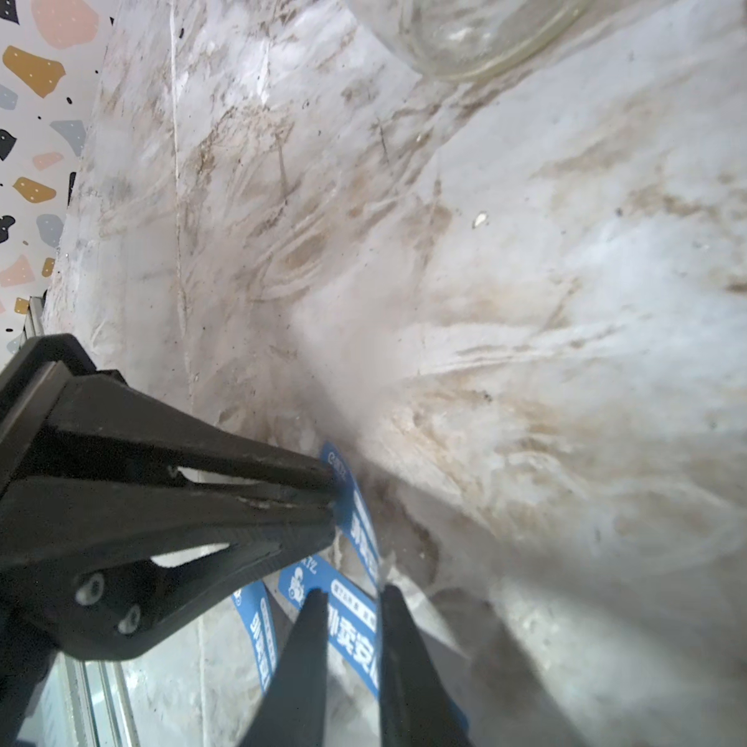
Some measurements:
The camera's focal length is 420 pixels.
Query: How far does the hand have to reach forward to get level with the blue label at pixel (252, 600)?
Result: 40 millimetres forward.
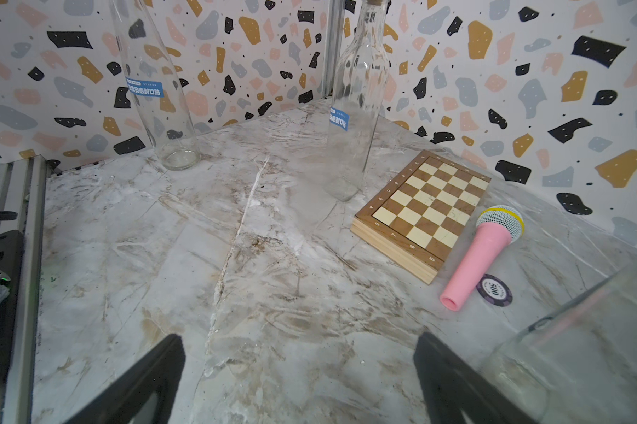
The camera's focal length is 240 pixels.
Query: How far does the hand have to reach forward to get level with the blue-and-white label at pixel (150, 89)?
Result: 321 millimetres forward.
